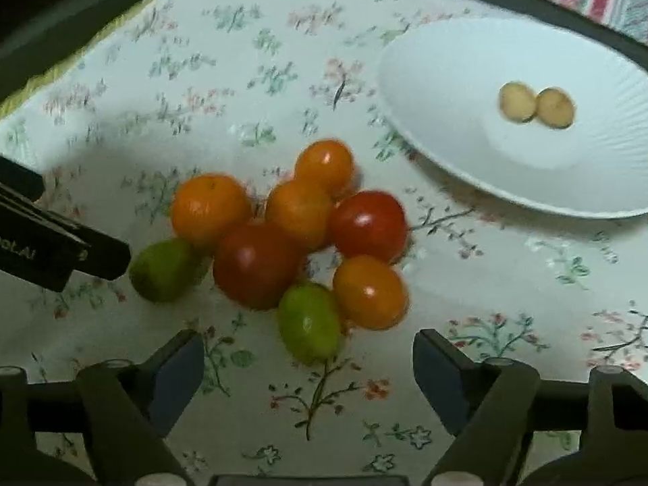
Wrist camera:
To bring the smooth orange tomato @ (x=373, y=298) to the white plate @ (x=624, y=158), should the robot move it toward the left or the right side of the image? right
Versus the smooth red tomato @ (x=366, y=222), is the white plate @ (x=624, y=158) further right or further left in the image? right
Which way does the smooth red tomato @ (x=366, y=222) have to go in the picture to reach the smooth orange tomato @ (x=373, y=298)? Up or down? down
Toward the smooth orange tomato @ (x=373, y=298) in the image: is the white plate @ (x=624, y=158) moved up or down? down
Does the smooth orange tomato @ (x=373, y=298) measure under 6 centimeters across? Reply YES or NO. YES
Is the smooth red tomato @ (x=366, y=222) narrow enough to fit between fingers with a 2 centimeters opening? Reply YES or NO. NO
